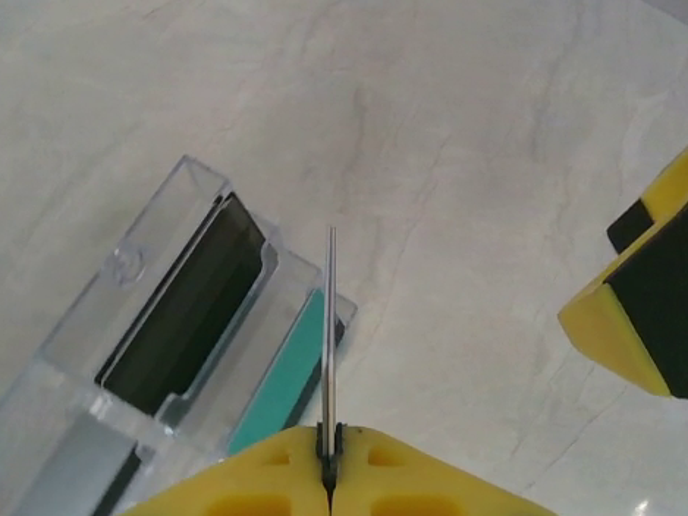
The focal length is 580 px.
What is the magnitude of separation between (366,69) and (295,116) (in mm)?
64

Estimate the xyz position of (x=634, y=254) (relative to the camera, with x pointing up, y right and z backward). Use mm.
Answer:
(1, 74, -148)

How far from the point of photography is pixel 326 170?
0.364 m

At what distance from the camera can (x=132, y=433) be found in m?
0.236

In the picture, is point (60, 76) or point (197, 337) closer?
point (197, 337)

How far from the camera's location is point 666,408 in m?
0.335

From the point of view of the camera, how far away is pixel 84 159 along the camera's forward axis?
34.6 cm

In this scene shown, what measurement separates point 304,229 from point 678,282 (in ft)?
0.760

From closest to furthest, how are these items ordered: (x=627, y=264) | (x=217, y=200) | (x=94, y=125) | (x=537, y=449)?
1. (x=627, y=264)
2. (x=217, y=200)
3. (x=537, y=449)
4. (x=94, y=125)

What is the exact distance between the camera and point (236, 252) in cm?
25.1

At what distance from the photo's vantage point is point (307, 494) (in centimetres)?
6.9

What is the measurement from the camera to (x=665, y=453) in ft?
1.067

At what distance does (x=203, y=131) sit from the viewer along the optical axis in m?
0.364

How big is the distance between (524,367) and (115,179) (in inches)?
10.46

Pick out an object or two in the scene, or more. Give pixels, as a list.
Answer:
- clear plastic box [145,332]
- thin credit card [330,332]

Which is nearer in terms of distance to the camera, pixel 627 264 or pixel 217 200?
pixel 627 264

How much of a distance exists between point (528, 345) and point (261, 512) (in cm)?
29.4

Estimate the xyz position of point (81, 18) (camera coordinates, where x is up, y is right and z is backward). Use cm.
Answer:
(16.5, -18.0, -38.4)
